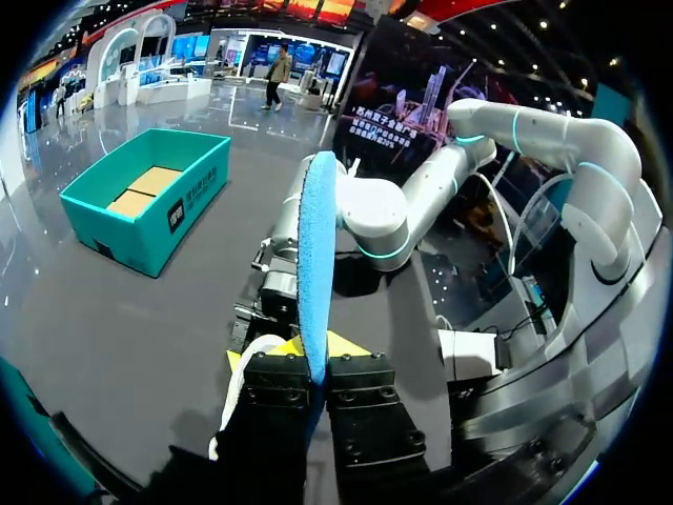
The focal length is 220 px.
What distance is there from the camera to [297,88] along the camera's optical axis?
5.251 meters

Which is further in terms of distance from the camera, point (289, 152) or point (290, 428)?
point (289, 152)

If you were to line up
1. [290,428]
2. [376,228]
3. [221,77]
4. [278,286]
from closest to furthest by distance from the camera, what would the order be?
[290,428], [278,286], [376,228], [221,77]

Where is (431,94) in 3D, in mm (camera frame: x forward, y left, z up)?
(1448, -921, 1381)

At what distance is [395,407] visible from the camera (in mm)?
67

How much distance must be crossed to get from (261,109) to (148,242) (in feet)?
15.305

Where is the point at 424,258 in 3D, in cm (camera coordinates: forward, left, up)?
(202.1, -93.9, -7.6)

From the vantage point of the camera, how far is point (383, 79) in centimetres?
146.1

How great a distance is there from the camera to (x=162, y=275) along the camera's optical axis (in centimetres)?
34.1

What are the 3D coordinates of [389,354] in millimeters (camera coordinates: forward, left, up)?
(388, -121, -201)

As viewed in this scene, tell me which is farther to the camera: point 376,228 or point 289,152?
point 289,152

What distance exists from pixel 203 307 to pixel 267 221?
0.889 feet

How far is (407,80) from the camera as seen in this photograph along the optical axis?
4.653 ft

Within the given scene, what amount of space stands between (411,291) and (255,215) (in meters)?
0.437

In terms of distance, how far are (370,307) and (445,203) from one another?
26.8cm

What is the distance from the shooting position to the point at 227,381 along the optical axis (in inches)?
10.58

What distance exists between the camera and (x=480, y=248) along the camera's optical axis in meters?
2.648

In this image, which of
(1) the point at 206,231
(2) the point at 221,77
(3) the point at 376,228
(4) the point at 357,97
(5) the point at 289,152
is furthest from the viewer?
(2) the point at 221,77

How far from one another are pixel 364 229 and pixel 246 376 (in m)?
0.276

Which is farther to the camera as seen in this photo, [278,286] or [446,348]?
[446,348]

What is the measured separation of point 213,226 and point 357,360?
47.5 centimetres

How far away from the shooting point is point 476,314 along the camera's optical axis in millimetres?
1703

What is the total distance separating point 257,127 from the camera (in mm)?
3014
